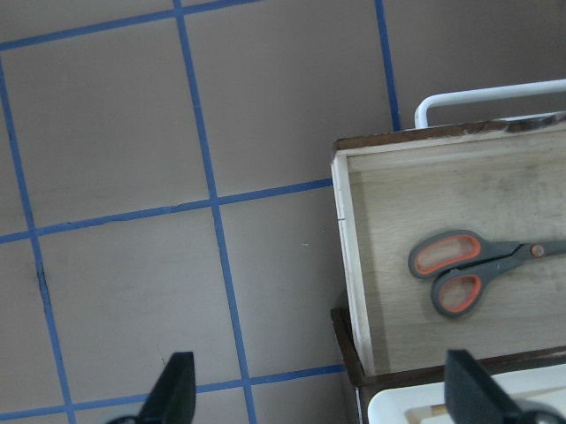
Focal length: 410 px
depth to the point at x=80, y=350 ... 0.540 m
the point at x=491, y=359 depth ... 0.318 m
nearest pick (the point at x=495, y=368, the point at x=153, y=248) ... The point at x=495, y=368
farthest of the point at x=267, y=230 and the point at x=545, y=228 ... The point at x=267, y=230
the point at x=309, y=410 depth (from camera) ... 0.534 m
